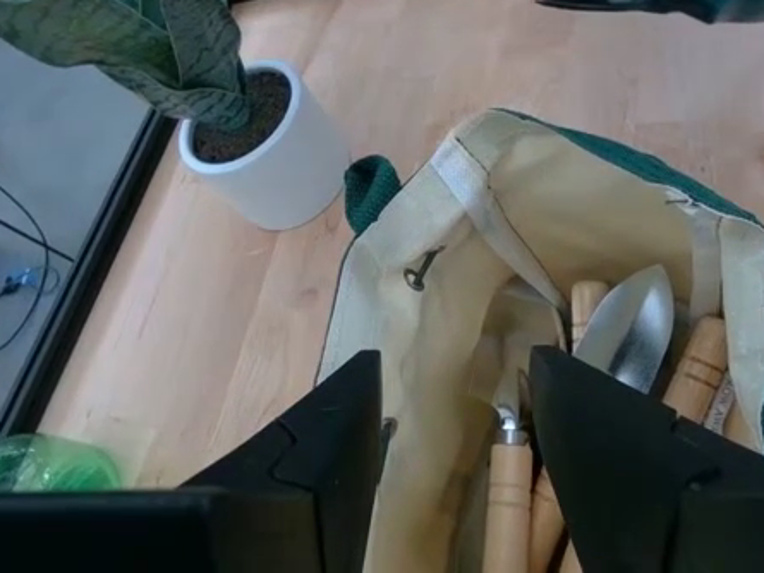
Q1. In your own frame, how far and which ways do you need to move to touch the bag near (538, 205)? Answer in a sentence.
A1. That's 0.045 m right, 0.004 m up and 0.121 m forward.

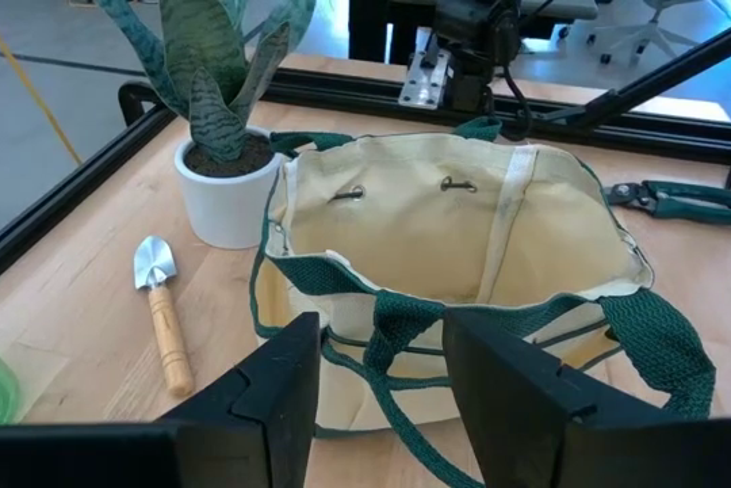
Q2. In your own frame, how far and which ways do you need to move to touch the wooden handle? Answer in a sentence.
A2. That's 0.135 m left, 0.107 m down and 0.181 m forward.

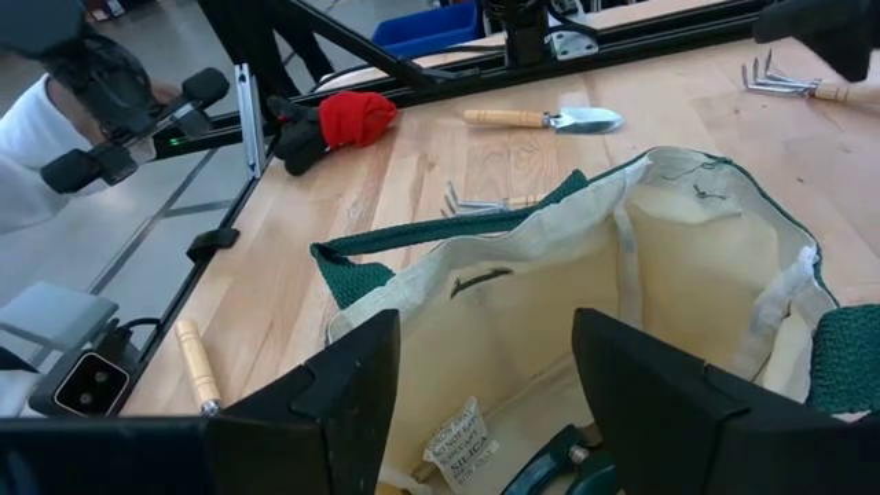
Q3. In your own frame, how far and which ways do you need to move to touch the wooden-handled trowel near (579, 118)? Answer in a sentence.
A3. That's 0.136 m right, 0.020 m up and 0.397 m forward.

